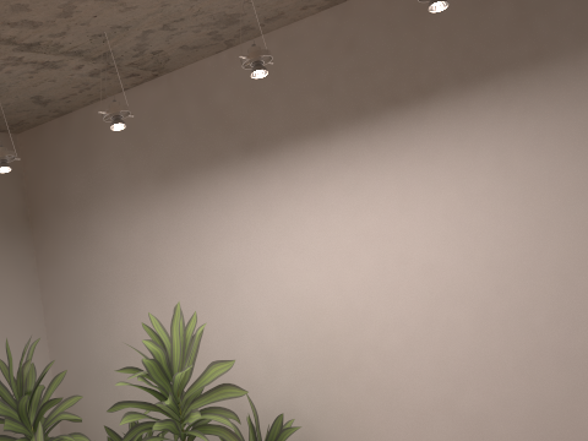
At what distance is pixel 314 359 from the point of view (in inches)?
211

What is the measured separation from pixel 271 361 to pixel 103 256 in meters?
1.30

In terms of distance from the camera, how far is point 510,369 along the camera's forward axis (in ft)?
15.7

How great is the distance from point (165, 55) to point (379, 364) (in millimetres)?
1912

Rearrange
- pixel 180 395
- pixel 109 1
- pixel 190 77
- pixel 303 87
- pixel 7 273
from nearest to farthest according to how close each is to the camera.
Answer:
pixel 109 1
pixel 180 395
pixel 303 87
pixel 190 77
pixel 7 273

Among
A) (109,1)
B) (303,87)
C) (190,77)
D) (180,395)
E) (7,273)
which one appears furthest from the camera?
(7,273)

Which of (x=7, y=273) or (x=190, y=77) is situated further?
(x=7, y=273)

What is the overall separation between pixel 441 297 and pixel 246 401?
124 cm

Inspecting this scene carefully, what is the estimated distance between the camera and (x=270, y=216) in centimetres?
551

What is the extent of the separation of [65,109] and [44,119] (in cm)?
20

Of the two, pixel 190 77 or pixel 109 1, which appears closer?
pixel 109 1

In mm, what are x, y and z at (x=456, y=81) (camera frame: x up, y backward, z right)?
(618, -4954, 715)

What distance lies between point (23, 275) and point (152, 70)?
155cm

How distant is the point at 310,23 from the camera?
539 centimetres

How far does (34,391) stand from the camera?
554 centimetres

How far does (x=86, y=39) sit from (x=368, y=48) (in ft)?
4.39

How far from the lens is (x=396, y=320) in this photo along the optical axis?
201 inches

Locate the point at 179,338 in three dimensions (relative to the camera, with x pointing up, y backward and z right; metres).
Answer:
(-0.55, -4.96, -0.53)

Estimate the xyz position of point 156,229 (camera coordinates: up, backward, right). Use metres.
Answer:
(-0.05, -5.95, -0.76)

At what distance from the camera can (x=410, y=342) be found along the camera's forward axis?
506 centimetres

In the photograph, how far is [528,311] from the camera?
4.75 meters

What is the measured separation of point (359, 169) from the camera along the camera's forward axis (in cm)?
522

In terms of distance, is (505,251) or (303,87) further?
(303,87)
